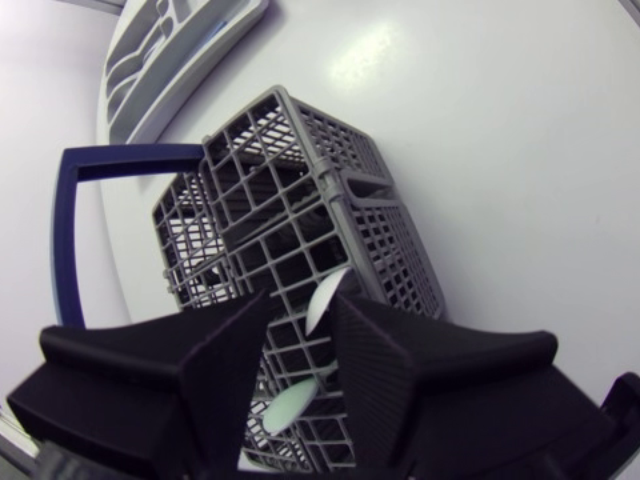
Of the spot at pixel (474, 174) and the pale utensil at (290, 403), the more remote from the camera is the spot at pixel (474, 174).
The distance from the camera to the spot at pixel (352, 208) comes out to 0.137 m.
The camera sees the spot at pixel (336, 107) at a depth of 0.248 m.
Weighing the spot at pixel (188, 71) against the spot at pixel (267, 274) for camera distance, the nearer is the spot at pixel (267, 274).
From the viewpoint of this photo, the spot at pixel (539, 192) is 0.173 m away.
Seen from the camera, the spot at pixel (540, 180) lies at a depth of 0.171 m.
The distance from the spot at pixel (336, 107) to the pale utensil at (290, 403) is 0.230 m.
A string stretched from the spot at pixel (352, 208) to the spot at pixel (540, 180) would measure 0.150 m.
